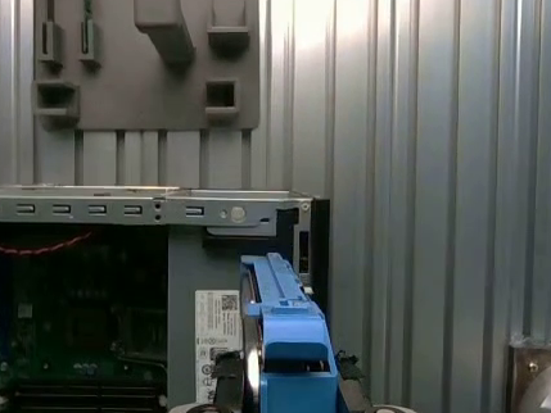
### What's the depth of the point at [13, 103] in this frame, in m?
0.461 metres.

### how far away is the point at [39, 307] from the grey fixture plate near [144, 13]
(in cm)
28.7 centimetres.

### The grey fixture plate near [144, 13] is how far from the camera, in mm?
326 millimetres.

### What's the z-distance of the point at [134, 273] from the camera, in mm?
457 millimetres.

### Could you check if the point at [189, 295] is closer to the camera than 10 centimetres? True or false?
False.

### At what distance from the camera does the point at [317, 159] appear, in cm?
48.2 centimetres.

